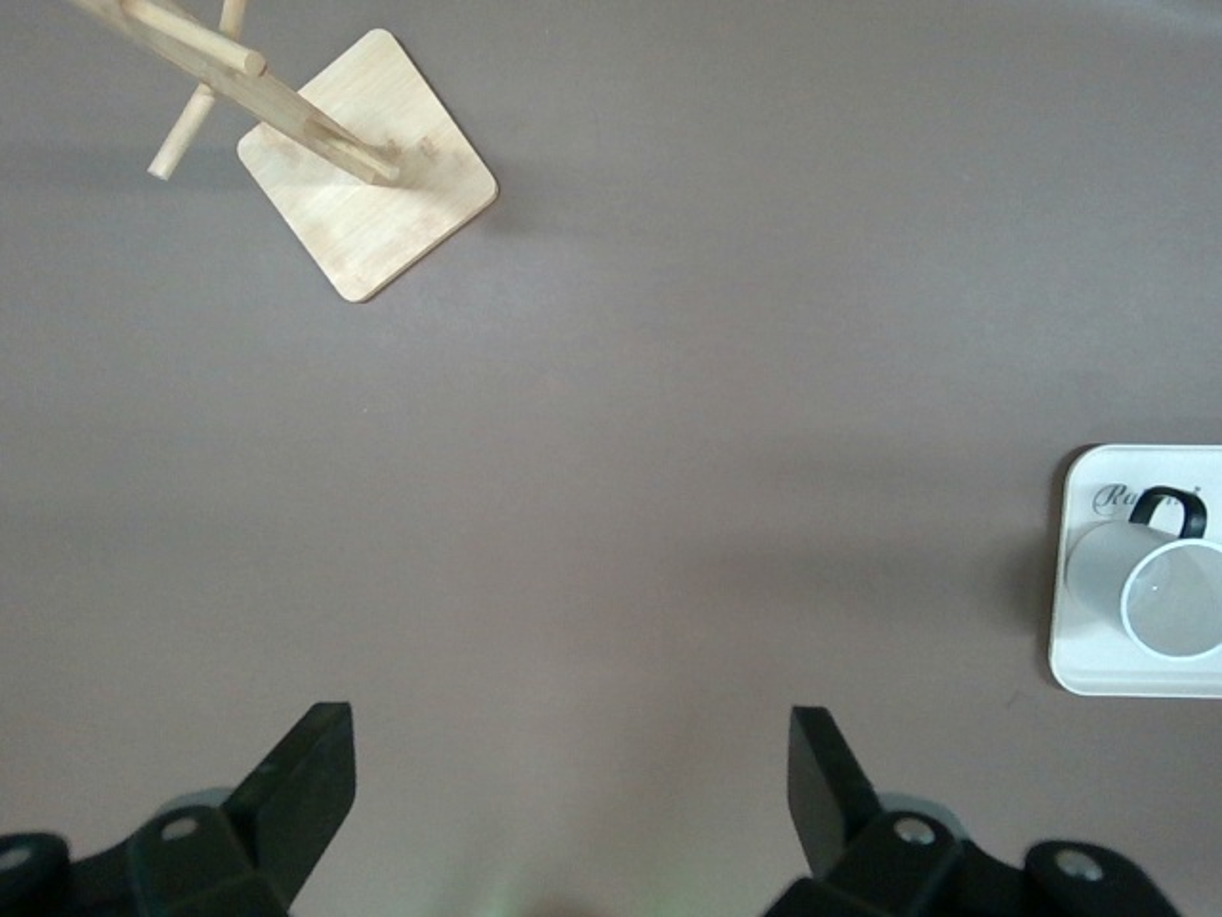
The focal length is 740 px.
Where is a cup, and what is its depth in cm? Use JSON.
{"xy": [1171, 591], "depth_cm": 62.6}
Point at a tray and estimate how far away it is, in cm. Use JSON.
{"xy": [1085, 661], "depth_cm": 64.1}
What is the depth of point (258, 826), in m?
0.114
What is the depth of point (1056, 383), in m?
0.614
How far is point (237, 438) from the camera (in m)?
0.649
